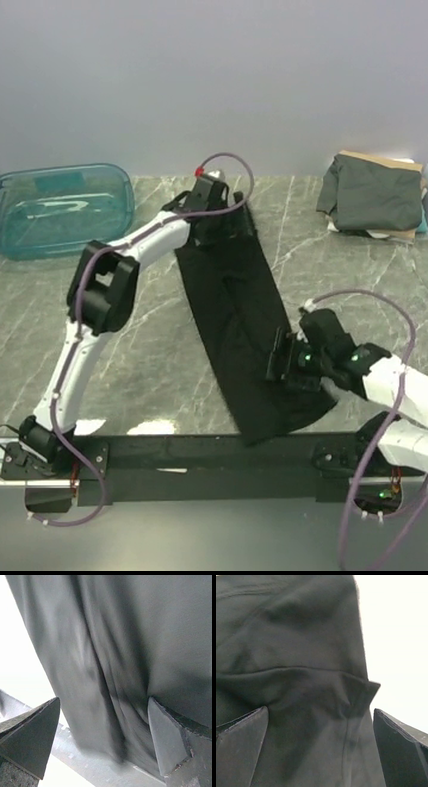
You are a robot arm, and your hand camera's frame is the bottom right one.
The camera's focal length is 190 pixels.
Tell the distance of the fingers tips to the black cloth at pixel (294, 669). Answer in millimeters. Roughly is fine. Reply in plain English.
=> Around 39 millimeters to the black cloth at pixel (294, 669).
